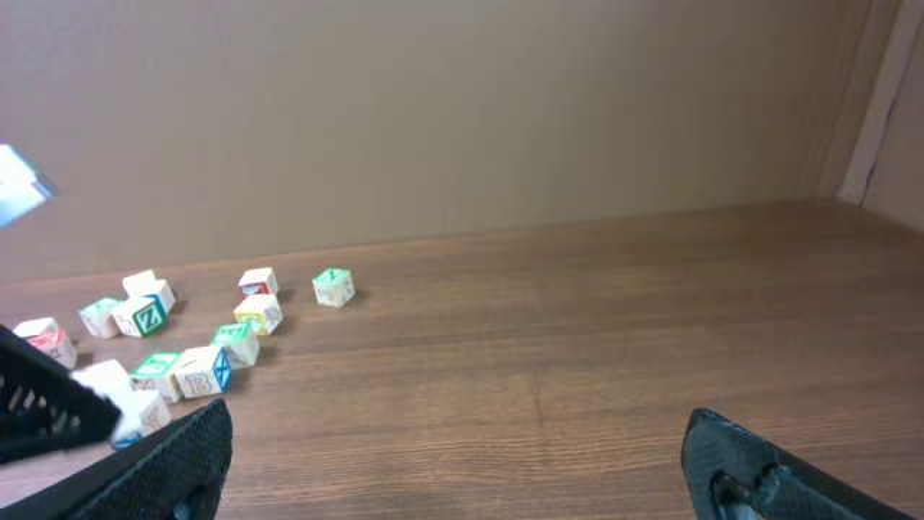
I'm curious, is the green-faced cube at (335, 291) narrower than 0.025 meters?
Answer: no
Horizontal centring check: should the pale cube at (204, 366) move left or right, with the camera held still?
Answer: right
